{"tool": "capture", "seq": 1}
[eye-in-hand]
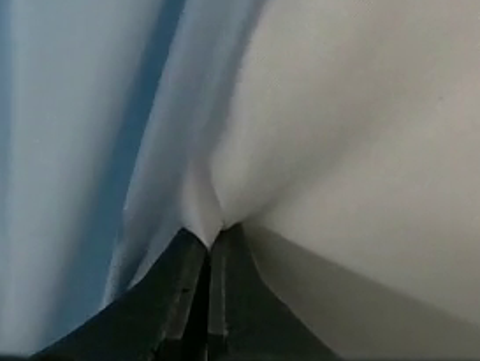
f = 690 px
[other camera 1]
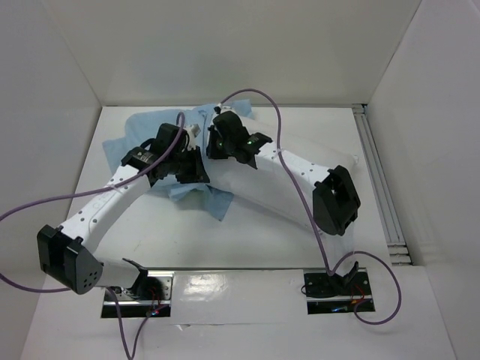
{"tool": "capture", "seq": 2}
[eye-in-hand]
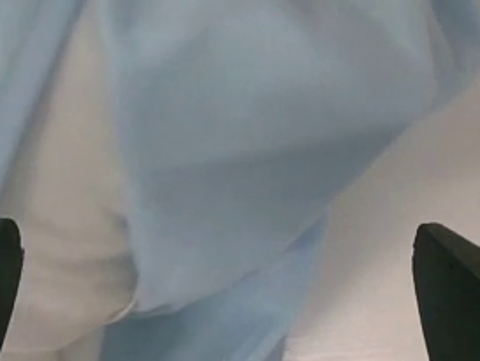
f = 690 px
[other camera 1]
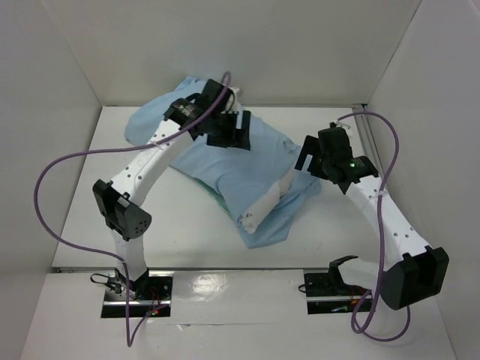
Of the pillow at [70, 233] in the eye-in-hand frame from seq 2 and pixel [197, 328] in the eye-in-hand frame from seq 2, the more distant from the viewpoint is pixel [197, 328] in the eye-in-hand frame from seq 2.
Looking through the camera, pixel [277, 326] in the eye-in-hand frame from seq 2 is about 308 mm away.
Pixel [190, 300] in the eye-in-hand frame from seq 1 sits 103 mm from the camera.
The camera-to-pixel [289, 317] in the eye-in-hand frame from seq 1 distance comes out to 92 mm.
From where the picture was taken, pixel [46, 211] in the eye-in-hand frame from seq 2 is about 201 mm away.
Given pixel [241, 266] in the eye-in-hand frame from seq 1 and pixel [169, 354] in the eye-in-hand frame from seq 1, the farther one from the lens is pixel [241, 266] in the eye-in-hand frame from seq 1.
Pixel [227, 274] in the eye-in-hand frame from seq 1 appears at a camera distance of 110 mm.
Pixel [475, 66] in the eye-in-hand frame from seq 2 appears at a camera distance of 301 mm.
